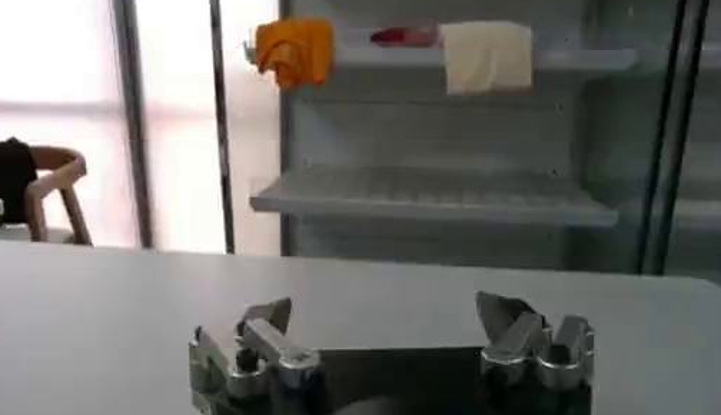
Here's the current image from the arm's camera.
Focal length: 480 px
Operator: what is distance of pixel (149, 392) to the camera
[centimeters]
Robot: About 37.8 cm.
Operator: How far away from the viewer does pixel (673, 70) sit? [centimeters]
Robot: I'd estimate 91.4 cm.
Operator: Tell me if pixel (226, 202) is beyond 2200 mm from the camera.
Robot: nope
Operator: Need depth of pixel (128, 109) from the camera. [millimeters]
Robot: Depth: 1857 mm.
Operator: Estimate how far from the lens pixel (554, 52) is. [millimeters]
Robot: Somewhere near 1046 mm.
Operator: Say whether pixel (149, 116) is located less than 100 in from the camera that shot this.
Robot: yep
